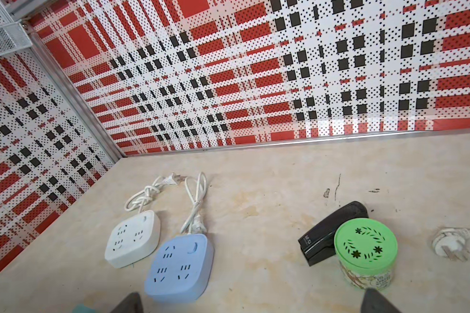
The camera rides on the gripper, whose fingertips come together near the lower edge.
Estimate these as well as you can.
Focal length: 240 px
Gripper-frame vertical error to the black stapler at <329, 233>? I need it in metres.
0.128 m down
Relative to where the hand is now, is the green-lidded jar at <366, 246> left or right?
right
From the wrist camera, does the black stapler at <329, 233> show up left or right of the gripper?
right
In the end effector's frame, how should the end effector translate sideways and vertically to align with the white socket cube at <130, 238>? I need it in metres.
0.224 m left / 0.233 m down
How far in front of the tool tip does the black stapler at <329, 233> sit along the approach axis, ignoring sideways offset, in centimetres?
18.8 cm
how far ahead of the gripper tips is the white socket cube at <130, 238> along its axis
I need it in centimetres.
29.9 cm
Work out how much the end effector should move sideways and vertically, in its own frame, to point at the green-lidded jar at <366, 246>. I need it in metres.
0.140 m right / 0.114 m down
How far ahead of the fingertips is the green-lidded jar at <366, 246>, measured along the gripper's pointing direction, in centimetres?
15.1 cm
